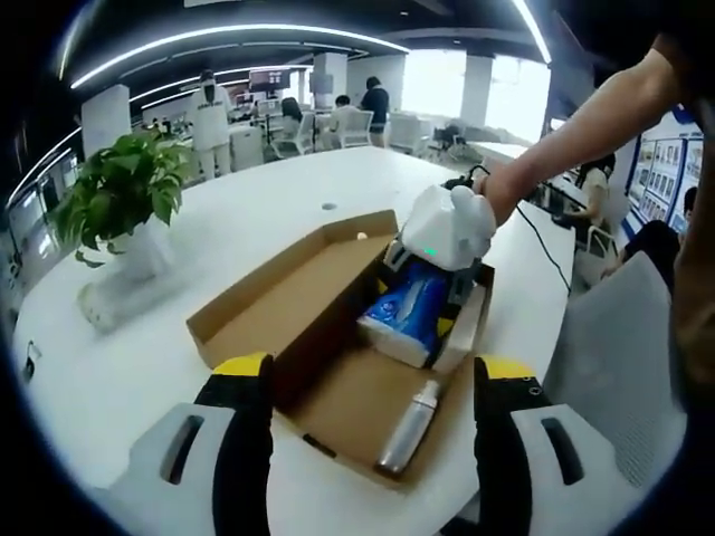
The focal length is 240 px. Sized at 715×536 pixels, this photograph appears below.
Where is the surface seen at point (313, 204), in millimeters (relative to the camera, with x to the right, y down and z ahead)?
(-146, -146, 614)

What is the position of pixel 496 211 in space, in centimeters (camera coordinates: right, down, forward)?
(14.4, -5.3, 23.3)

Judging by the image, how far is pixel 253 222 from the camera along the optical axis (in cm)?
53.1

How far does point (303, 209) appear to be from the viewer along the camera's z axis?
1.946 feet

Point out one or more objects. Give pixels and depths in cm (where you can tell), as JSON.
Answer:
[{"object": "grey mesh chair", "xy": [626, 359]}, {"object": "silver-white bottle", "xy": [408, 430], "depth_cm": 18.5}, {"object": "potted plant", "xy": [123, 195]}, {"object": "open cardboard shoe box", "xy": [335, 402], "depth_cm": 23.0}, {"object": "blue soft tissue pack", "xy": [402, 321], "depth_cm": 26.3}]

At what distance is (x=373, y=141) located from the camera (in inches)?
123.05

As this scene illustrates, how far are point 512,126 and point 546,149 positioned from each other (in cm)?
493.0

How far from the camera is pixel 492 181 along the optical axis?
0.227 meters

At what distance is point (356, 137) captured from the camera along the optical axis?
9.223 feet

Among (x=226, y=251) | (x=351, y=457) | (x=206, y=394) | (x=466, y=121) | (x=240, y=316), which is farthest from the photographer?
(x=466, y=121)

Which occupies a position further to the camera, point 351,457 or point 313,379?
point 313,379

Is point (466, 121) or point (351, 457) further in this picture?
point (466, 121)

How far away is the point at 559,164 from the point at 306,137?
3111 millimetres

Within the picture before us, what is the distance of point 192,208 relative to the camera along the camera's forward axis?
1.978ft

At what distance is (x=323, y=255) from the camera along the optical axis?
0.400 m

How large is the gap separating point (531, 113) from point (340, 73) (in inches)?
194.69

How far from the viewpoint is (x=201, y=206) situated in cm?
61.2

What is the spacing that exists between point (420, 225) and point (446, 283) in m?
0.108
